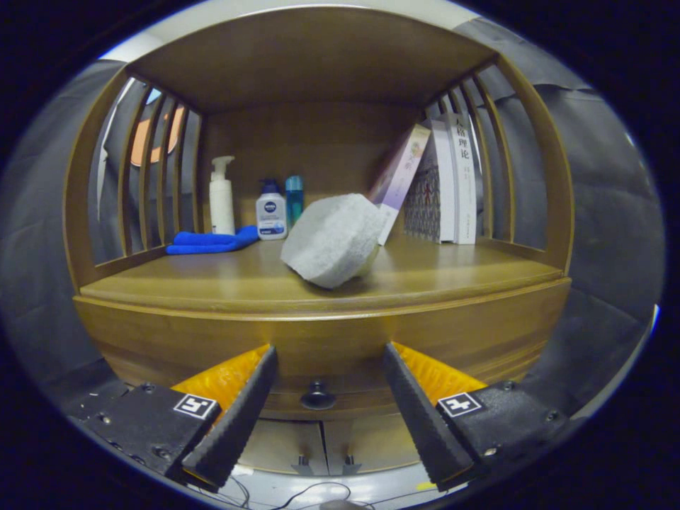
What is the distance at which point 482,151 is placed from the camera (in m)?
0.273

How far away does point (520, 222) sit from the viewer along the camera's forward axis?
0.254 m

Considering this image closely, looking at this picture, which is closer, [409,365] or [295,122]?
[409,365]

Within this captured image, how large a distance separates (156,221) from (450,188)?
49.2 cm

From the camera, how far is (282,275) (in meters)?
0.195

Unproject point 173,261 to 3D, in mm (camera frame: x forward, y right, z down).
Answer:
(255, -230, 10)

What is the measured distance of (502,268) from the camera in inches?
7.33

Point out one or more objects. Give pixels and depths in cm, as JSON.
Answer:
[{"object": "countertop", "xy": [209, 287], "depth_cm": 15.8}, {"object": "folded blue cloth", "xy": [211, 241], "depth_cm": 32.7}, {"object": "white pump bottle", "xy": [222, 195], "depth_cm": 37.4}, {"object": "drawer knob", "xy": [318, 396], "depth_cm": 12.5}, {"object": "pale grey sponge-like block", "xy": [335, 240], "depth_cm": 14.4}, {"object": "small white bottle", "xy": [270, 210], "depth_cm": 42.9}]

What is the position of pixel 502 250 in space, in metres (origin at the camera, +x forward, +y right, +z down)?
(0.268, 0.236, -0.009)

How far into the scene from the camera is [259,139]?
0.420 m

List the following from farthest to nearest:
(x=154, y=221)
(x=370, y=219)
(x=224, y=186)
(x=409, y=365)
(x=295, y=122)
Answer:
(x=295, y=122), (x=224, y=186), (x=154, y=221), (x=370, y=219), (x=409, y=365)

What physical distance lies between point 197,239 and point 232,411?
0.345 meters

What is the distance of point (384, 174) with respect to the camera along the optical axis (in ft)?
1.264

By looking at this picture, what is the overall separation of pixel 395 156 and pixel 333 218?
28.0 centimetres

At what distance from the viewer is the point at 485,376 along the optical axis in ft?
0.537

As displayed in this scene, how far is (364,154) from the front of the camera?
45.0cm

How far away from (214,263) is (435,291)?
0.778 feet

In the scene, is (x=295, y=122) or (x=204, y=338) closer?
(x=204, y=338)
